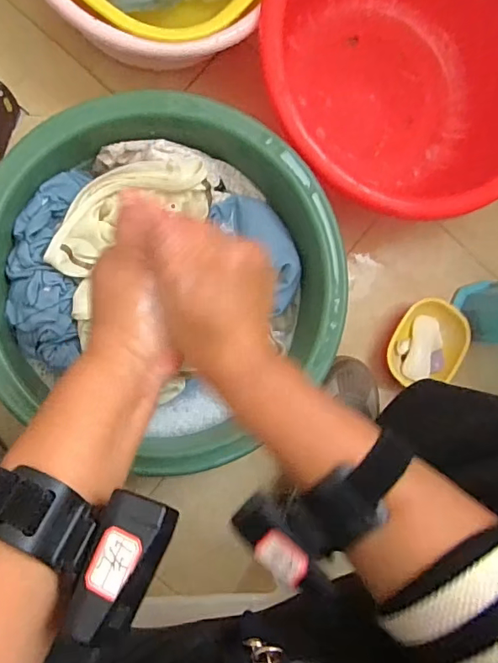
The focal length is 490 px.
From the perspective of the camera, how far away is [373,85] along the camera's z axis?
70.3 cm

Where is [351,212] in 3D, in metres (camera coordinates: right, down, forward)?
(0.138, -0.167, 0.710)

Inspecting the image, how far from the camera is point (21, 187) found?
462 mm

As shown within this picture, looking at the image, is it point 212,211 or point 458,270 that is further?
point 458,270

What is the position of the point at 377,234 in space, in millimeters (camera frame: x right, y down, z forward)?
(173, -134, 709)

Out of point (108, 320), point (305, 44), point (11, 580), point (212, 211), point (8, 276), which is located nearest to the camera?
point (11, 580)

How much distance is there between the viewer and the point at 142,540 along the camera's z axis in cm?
22.7

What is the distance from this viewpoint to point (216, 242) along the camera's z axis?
267 mm

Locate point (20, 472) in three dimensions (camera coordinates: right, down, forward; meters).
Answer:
(-0.115, 0.071, 0.232)

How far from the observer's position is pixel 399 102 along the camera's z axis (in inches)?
28.13

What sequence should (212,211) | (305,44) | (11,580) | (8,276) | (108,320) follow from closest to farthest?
(11,580)
(108,320)
(8,276)
(212,211)
(305,44)

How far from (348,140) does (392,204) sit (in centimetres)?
17.6

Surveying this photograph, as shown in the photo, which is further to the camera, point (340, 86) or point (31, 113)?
point (340, 86)

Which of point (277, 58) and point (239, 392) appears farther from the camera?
point (277, 58)

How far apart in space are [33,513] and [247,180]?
0.44m

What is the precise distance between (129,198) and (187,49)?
0.602 feet

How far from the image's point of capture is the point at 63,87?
1.970 ft

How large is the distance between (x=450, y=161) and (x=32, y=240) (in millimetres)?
569

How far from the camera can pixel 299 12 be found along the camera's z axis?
668 millimetres

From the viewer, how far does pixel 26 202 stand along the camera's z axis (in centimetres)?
47.9

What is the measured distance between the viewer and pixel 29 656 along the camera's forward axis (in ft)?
0.71

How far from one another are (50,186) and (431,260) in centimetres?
51.9

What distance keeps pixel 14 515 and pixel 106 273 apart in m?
0.14
